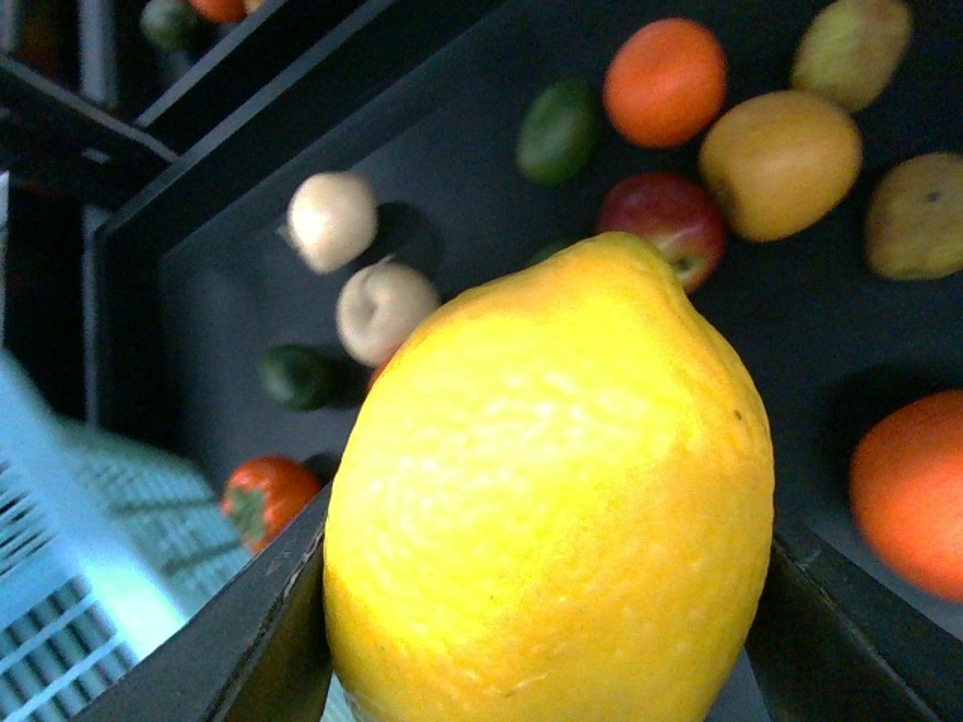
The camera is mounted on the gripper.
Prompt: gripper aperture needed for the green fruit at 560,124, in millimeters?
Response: 59 millimeters

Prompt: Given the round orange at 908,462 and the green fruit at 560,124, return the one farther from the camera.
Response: the green fruit

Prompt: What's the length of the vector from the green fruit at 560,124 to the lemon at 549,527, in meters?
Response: 0.453 meters

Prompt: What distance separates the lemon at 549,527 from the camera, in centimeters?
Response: 6.4 centimeters

